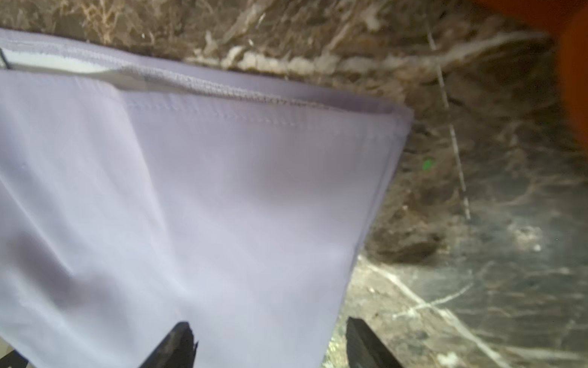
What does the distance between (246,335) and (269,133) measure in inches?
4.57

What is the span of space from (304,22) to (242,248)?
9.3 centimetres

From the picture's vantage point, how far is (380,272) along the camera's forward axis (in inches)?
4.44

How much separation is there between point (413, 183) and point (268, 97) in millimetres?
61

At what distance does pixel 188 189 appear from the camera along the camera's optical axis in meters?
0.12

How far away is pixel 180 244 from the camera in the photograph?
12.8 cm

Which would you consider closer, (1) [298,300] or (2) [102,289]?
(1) [298,300]

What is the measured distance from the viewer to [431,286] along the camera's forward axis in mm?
107

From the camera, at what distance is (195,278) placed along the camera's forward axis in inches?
5.33

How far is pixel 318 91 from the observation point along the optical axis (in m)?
0.09

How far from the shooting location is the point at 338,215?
108 mm

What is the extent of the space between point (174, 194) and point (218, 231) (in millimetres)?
28

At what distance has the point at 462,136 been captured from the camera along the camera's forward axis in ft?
0.28

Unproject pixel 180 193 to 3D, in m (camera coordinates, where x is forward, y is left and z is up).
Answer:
(0.118, 0.056, -0.004)

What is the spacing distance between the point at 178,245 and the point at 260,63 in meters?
0.09

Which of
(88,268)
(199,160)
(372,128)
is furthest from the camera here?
(88,268)

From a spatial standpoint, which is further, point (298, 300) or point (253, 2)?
point (298, 300)

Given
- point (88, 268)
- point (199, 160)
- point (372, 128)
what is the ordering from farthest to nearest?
point (88, 268) > point (199, 160) > point (372, 128)

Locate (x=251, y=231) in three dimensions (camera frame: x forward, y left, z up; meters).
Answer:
(0.120, 0.021, -0.021)

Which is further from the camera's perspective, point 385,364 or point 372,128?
point 372,128

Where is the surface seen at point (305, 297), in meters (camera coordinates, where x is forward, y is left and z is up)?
(0.130, -0.005, -0.054)

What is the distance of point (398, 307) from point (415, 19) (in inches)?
4.06

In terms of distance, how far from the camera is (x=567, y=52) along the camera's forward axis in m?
0.07
